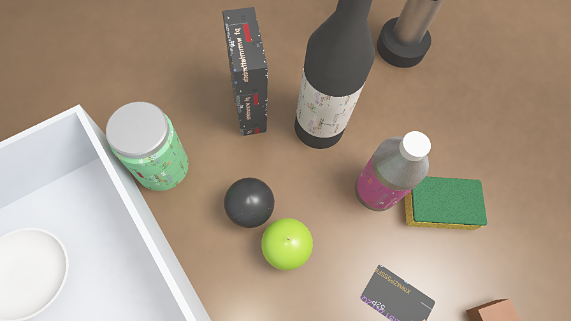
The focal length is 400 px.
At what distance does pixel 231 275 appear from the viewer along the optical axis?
519mm

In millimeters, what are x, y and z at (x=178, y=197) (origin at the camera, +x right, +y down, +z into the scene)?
(-151, 52, 555)

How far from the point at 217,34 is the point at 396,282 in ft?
1.56

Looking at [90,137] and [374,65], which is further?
[374,65]

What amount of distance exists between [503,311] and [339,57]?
0.37 meters

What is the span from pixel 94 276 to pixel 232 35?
13.77 inches

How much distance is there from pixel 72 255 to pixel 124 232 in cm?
7.0

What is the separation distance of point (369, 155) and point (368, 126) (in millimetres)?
49

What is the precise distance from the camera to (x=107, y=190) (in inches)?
21.67

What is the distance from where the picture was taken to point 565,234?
1.852 feet

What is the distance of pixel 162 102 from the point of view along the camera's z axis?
609mm

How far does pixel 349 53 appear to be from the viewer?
0.40m

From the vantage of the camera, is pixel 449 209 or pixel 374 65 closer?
pixel 449 209

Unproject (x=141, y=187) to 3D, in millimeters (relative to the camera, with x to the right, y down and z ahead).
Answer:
(-204, 38, 557)

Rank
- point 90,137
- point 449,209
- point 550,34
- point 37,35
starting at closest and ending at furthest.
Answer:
point 90,137 < point 449,209 < point 37,35 < point 550,34

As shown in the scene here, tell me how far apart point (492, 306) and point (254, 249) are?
308mm

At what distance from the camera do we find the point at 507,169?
1.961ft

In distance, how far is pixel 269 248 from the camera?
0.48 m

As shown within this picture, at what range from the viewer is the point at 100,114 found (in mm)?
596

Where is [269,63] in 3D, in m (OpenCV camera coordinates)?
(-0.026, -0.159, 0.647)

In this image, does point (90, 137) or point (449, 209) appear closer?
point (90, 137)

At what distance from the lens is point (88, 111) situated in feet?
1.96

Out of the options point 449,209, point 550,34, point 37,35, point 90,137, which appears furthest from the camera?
point 550,34
